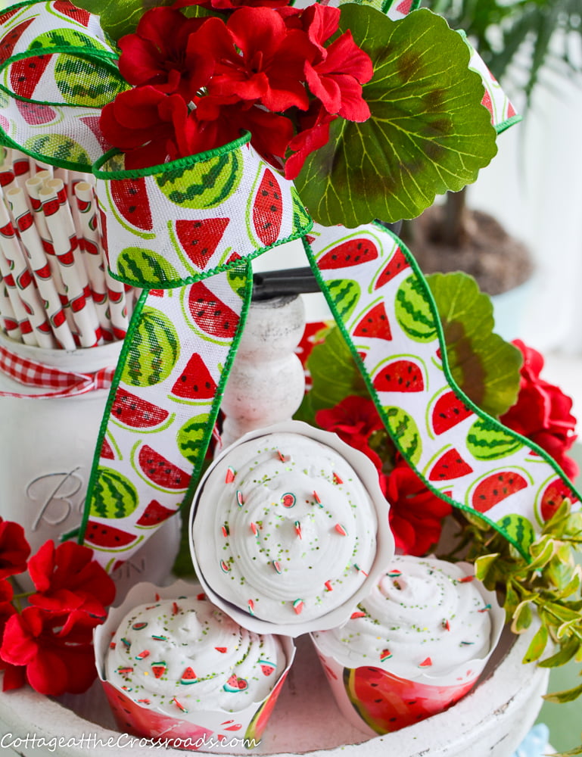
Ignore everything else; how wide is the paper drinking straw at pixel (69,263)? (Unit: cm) Roughly 0.6 centimeters.
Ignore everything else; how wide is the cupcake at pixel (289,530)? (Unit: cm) Roughly 7.3 centimeters.
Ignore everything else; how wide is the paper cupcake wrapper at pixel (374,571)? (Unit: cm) Roughly 7.5 centimeters.
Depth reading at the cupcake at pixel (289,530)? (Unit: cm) Depth: 43.5 centimeters.
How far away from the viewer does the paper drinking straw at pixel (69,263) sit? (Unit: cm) Around 45.9 centimeters.
